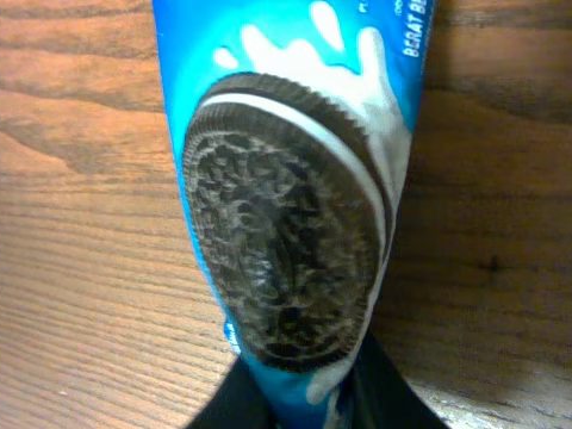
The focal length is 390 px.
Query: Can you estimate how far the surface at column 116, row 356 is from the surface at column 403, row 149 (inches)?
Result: 4.7
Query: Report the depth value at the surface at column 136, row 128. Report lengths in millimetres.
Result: 115
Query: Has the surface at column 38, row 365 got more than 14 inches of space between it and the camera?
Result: No.
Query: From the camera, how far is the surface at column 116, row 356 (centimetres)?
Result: 13.2
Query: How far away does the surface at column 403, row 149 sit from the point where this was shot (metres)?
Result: 0.061
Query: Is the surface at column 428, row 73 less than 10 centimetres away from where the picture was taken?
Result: Yes.
